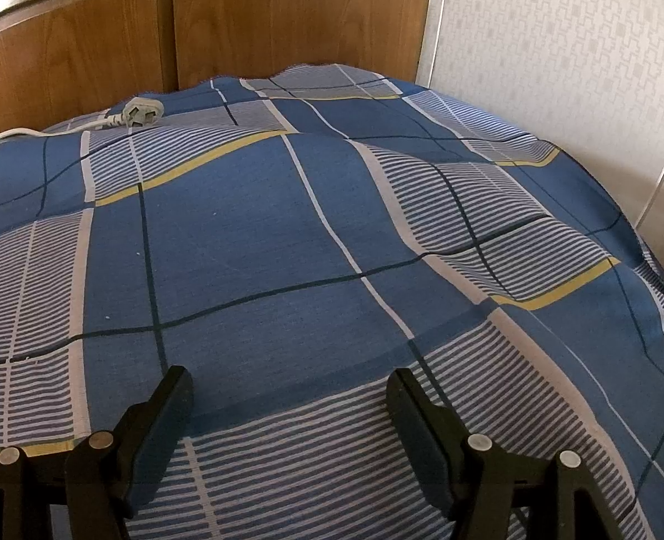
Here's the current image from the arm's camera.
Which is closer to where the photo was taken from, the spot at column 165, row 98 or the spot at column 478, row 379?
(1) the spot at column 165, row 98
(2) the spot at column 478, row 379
2
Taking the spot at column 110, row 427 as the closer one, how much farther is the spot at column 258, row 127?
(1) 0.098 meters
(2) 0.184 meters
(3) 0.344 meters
2
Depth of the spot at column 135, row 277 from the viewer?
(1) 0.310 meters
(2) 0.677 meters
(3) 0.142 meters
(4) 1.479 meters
3
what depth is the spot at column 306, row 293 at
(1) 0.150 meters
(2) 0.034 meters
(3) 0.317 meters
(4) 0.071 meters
1
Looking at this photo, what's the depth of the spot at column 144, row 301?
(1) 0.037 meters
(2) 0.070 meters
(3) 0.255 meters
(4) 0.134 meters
4
